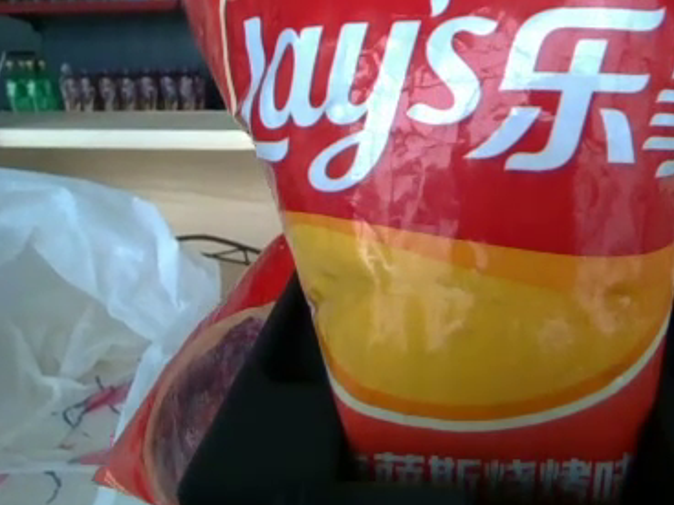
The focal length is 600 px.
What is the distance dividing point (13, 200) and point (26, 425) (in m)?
0.159

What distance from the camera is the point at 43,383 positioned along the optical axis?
49.9 centimetres

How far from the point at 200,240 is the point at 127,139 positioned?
0.565 ft

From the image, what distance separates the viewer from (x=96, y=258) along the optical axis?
1.591 feet

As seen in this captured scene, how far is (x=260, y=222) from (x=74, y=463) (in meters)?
0.353

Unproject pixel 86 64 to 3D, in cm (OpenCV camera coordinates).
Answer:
(-89.5, -68.7, 231.5)

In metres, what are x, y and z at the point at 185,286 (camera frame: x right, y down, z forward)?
(-0.111, 0.025, 0.478)

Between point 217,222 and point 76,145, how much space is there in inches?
6.77

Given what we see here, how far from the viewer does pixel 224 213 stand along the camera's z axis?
73.4cm

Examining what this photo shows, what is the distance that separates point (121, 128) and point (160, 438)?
0.551 meters

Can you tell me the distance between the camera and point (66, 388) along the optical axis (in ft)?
1.647

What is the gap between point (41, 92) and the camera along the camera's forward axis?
89.42 inches

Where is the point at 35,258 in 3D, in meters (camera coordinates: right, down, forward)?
(-0.217, 0.004, 0.479)

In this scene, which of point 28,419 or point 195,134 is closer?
point 28,419

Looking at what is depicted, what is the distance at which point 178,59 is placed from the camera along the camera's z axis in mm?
2190

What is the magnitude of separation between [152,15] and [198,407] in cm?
228.9

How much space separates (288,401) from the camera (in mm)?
80

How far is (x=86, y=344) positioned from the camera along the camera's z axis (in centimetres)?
52.2

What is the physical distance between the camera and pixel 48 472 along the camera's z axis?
0.418 metres
